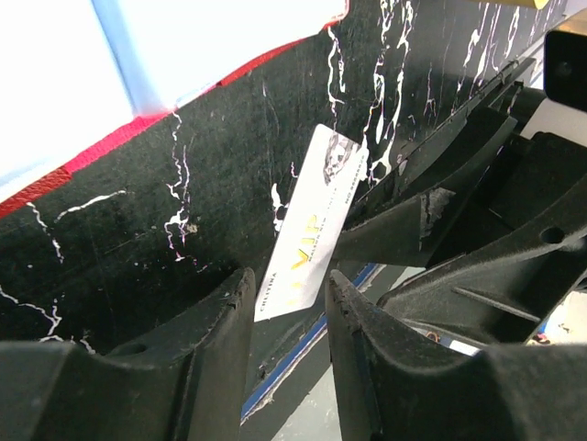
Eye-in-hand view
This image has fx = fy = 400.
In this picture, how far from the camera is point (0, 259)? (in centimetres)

Maybe 7.8 centimetres.

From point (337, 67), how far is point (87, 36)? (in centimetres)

My estimate is 10.0 centimetres.

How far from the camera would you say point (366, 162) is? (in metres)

Approximately 0.200 metres.

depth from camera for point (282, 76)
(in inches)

That's 5.0 inches.

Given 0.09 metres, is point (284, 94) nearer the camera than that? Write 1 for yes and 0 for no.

0

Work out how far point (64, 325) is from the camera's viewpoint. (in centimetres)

The depth is 9.6 centimetres.

